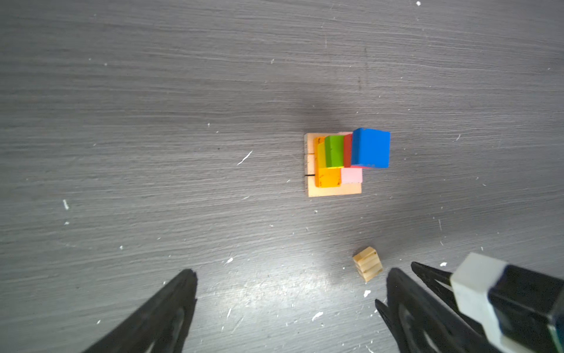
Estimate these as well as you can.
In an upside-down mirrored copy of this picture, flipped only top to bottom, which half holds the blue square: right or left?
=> right
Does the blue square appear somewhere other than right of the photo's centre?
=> no
